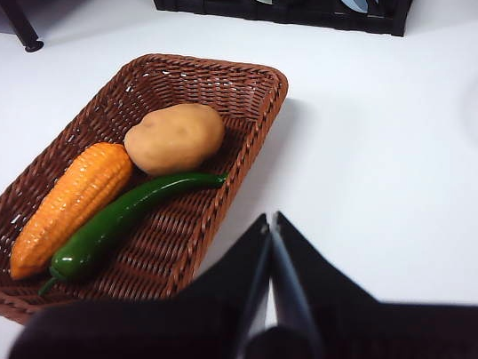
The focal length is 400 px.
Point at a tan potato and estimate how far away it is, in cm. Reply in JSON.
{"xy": [175, 138], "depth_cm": 35.5}
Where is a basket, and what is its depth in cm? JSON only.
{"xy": [197, 227], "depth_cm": 29.2}
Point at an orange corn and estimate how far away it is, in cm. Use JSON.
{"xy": [72, 204], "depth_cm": 33.4}
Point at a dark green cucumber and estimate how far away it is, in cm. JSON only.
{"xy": [123, 218], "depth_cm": 33.5}
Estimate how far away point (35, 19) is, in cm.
71.4
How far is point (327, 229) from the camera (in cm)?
35.7
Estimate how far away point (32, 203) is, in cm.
35.4
